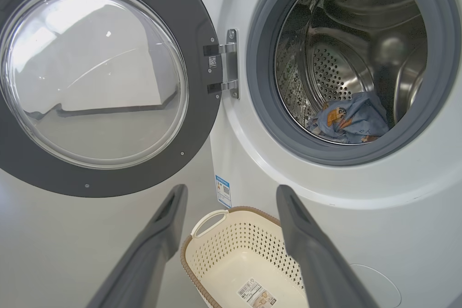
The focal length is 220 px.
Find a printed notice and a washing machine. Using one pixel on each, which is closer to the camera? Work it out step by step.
Printed notice: pixel (254, 294), depth ≈ 49.3 cm
Washing machine: pixel (93, 78), depth ≈ 35.4 cm
Compare the depths: 35.4 < 49.3
Closer to the camera: washing machine
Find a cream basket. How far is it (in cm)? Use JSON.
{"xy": [231, 254], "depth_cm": 57.7}
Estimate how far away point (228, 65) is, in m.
0.465
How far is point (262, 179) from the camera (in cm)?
52.4
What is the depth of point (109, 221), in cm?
72.2
